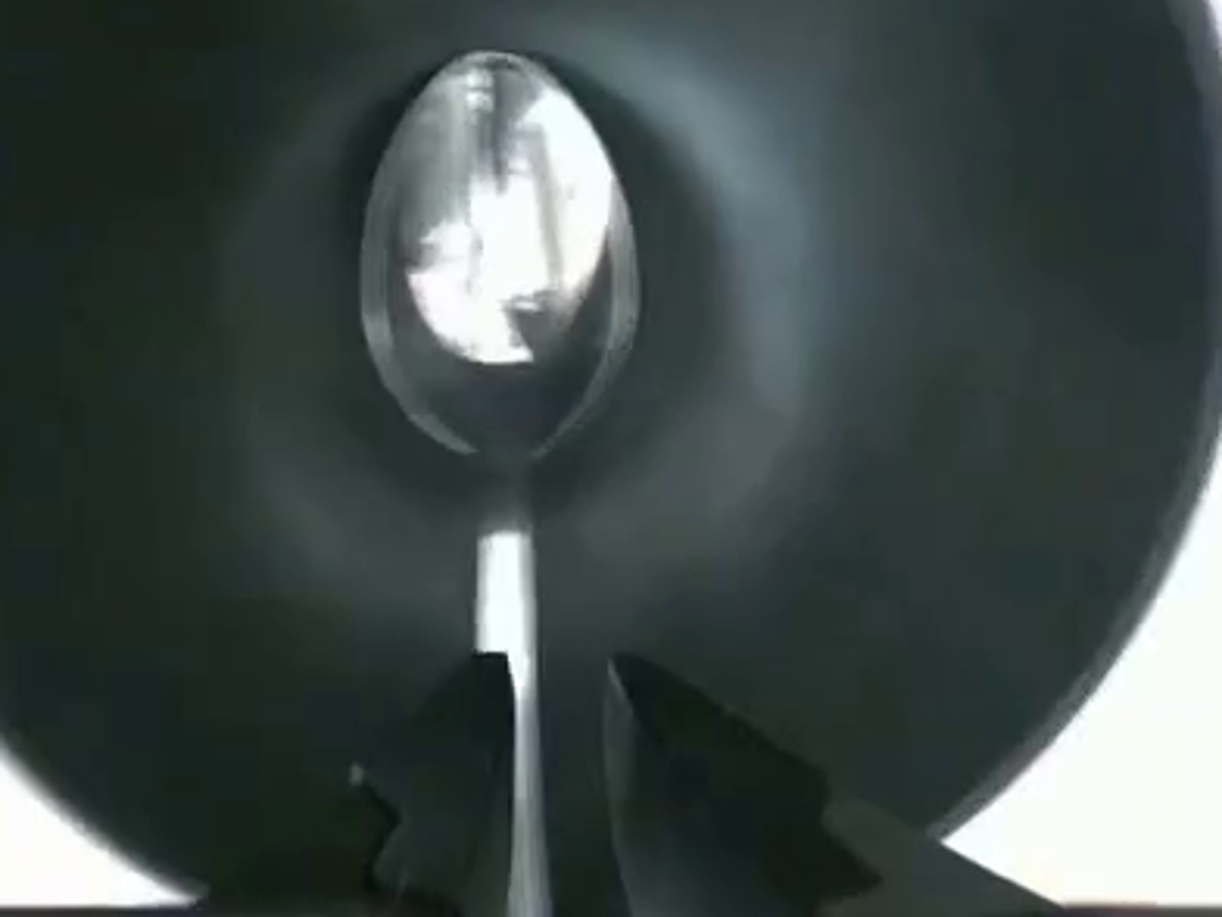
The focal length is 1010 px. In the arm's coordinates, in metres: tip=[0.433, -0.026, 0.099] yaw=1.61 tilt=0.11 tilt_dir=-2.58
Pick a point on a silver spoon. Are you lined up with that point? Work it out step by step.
Silver spoon: pixel (500, 247)
Where the gripper would land: (551, 581)
Gap right in the image ≈ -0.007 m
Gap up in the image ≈ 0.047 m
Image right, in the arm's axes = (cos(yaw), sin(yaw)) = (cos(1.61), sin(1.61)) = (-0.039, 0.999)
Image up, in the arm's axes = (-sin(yaw), cos(yaw)) = (-0.999, -0.039)
Move = gap right · image right + gap up · image up = -0.007 · (-0.039, 0.999) + 0.047 · (-0.999, -0.039) = (-0.047, -0.009) m
Goal = tip + move = (0.433, -0.026) + (-0.047, -0.009) = (0.386, -0.035) m
Length of the move = √((-0.047)² + (-0.009)²) = 0.048 m
Lined up (within 0.02 m)? 0.048 ≥ 0.02, so no
